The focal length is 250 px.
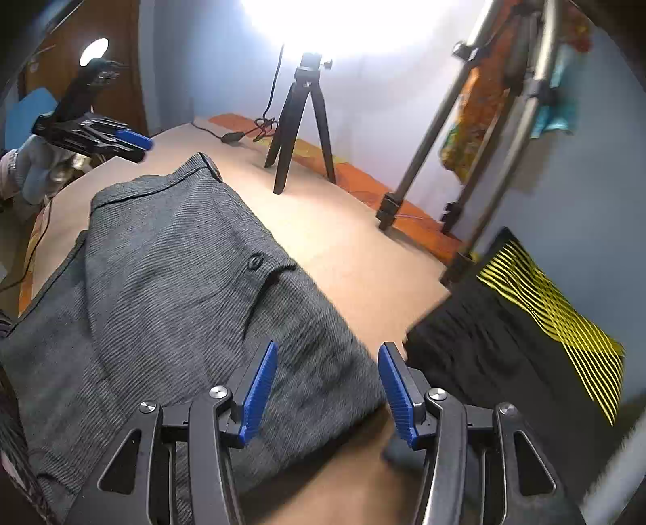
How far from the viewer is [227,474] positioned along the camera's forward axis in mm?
42

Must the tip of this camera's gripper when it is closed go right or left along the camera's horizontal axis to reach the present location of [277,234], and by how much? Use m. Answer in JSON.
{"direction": "left", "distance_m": 0.055}

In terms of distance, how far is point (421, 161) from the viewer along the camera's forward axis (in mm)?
226

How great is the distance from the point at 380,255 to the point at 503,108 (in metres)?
0.23

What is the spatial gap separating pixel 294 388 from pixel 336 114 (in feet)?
1.36

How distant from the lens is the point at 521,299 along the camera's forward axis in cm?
17.8

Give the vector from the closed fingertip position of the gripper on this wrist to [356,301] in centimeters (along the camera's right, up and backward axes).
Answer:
(2.8, 1.5, -10.8)

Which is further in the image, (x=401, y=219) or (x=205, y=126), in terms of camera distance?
(x=205, y=126)

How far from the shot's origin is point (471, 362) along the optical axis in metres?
0.14

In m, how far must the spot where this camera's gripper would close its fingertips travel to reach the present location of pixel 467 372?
0.09

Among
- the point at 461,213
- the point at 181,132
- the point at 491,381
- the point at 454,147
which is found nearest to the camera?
the point at 491,381

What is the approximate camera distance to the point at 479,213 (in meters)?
0.29

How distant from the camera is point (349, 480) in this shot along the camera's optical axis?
0.14 m

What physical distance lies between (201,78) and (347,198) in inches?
29.96

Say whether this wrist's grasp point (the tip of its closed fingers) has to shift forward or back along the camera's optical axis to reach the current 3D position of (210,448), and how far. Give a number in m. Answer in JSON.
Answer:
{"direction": "back", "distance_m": 0.081}

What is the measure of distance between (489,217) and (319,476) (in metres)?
0.27

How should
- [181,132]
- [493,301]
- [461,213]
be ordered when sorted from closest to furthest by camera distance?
[493,301] → [461,213] → [181,132]

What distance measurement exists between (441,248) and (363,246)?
0.373 ft

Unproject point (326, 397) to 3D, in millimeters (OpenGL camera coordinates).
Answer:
(0, -69, -134)

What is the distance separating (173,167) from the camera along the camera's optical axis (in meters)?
0.32

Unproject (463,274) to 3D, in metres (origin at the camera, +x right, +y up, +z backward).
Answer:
(0.154, 0.004, -0.251)

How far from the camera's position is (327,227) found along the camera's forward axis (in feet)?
0.96

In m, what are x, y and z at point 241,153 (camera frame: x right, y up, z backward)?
(-0.147, 0.217, -0.381)

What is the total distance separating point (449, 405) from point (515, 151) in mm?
207

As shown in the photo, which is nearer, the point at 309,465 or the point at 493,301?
the point at 309,465

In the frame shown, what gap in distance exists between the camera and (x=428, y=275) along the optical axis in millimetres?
275

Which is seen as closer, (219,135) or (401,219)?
(401,219)
